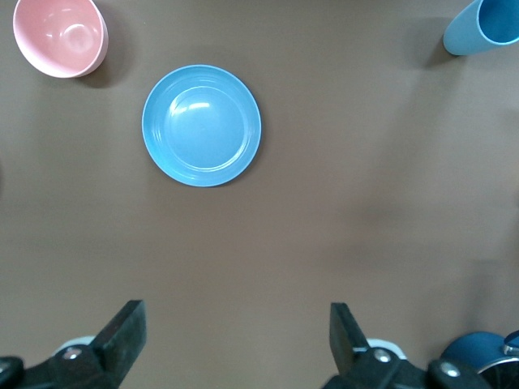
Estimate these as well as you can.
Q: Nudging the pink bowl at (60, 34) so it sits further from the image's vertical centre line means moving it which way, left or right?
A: left
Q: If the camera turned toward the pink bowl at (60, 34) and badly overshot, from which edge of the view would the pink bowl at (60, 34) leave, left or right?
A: right
